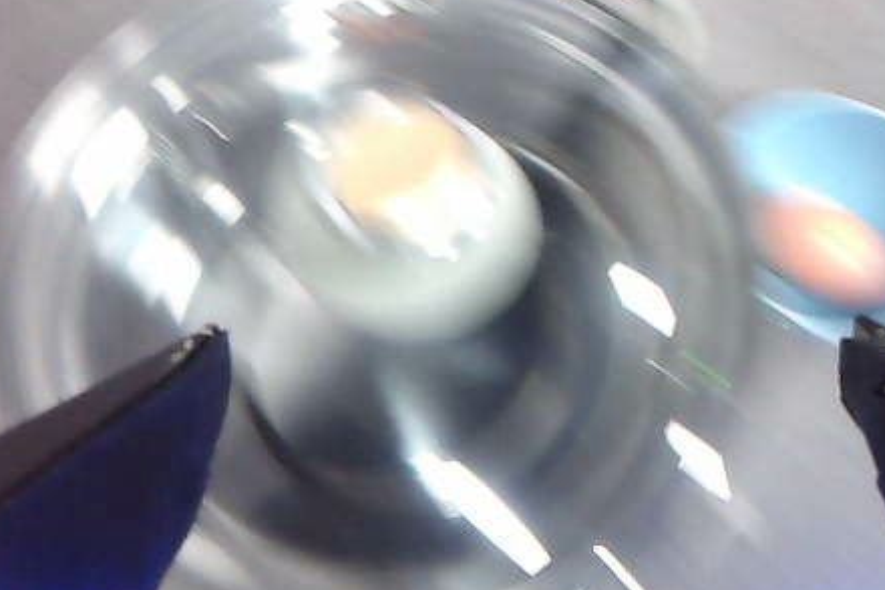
(1) If a cloth were dragged sideways across the view toward the left, which would be the final one it met, the lid seen at (x=441, y=190) or the egg seen at (x=813, y=240)?
Solution: the lid
(2) If a person looks straight into the lens, is the lid seen at (x=441, y=190) on their right side relative to the egg seen at (x=813, y=240)?
Solution: yes
(3) Judging sizes from this photo as if everything were the same distance away, would you underestimate or overestimate the size of the lid seen at (x=441, y=190) relative to the egg seen at (x=813, y=240)?
Solution: overestimate
(4) Were the two exactly the same model, which would appear tinier in this gripper's view, the lid seen at (x=441, y=190) or the egg seen at (x=813, y=240)?
Solution: the egg
